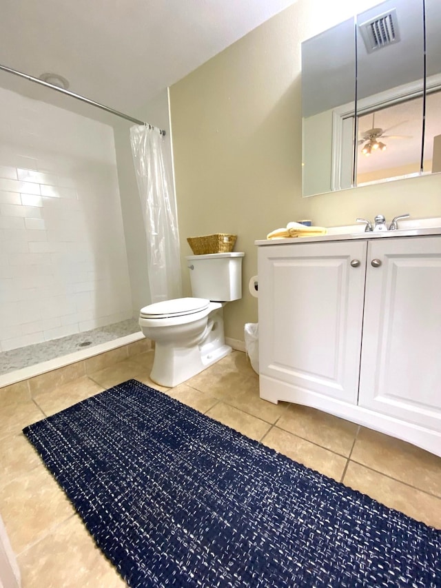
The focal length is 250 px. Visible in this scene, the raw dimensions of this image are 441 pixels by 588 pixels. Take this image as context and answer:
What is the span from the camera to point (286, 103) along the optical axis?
138cm

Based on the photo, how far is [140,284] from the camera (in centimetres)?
252

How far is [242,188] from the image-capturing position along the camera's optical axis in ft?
5.34

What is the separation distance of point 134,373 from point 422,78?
2073 millimetres

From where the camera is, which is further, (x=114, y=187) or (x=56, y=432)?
(x=114, y=187)

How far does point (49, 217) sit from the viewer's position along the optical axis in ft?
6.79

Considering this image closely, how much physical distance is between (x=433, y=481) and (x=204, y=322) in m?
1.10

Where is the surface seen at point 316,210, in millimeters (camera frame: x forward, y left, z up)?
(1351, -529, 458)

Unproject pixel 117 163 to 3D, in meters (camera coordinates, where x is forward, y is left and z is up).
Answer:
(2.44, 1.02, 1.30)

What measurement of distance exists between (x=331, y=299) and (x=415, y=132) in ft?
2.79

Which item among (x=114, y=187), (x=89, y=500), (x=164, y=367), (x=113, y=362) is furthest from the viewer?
(x=114, y=187)

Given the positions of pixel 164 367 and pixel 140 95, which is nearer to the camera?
pixel 164 367

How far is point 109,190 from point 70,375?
1797 millimetres

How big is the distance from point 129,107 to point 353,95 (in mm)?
1835

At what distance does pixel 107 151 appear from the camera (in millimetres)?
2389

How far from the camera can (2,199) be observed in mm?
1838

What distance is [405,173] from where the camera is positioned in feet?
3.57

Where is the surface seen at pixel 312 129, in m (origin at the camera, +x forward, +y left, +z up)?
(1.31, -0.49, 0.87)

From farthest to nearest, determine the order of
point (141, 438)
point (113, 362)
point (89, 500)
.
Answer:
point (113, 362) > point (141, 438) > point (89, 500)

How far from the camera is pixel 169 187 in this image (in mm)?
1994

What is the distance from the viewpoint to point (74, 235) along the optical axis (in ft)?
7.28

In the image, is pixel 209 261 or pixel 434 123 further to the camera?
pixel 209 261

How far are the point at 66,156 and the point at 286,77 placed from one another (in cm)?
187
